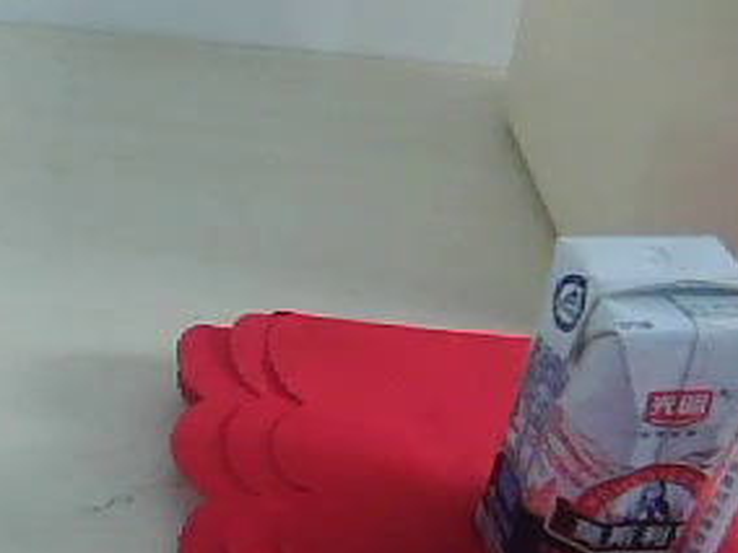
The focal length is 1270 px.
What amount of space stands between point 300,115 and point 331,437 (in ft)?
0.877

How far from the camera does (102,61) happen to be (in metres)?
0.637

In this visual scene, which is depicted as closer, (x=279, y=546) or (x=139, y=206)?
(x=279, y=546)

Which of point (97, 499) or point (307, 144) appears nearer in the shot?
point (97, 499)

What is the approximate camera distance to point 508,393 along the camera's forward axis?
0.415 m

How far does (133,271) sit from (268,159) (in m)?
0.116

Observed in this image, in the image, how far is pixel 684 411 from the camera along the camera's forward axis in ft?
1.029

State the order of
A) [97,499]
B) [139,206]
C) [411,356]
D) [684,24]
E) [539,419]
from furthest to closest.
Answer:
[139,206] > [684,24] > [411,356] > [97,499] > [539,419]

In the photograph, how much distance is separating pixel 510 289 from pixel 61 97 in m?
0.234

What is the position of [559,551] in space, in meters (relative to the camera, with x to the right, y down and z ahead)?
(0.049, 0.072, 0.340)

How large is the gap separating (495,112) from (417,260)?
156 millimetres

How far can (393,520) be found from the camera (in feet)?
1.210

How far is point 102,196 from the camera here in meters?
0.528

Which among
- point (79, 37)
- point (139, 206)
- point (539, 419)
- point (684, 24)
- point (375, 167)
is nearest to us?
point (539, 419)

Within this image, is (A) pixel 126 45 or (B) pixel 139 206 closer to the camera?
(B) pixel 139 206

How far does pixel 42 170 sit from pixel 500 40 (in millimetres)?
271

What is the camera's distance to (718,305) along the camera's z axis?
0.311 metres

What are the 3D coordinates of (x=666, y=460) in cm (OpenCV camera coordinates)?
(7.1, 4.5, 32.2)

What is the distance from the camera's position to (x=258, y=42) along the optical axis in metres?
0.681

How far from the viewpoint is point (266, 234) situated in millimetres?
521

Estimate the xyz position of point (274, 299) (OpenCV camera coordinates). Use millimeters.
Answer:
(-36, 9, 482)

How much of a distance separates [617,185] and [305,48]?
0.238 metres

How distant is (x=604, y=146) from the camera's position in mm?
510
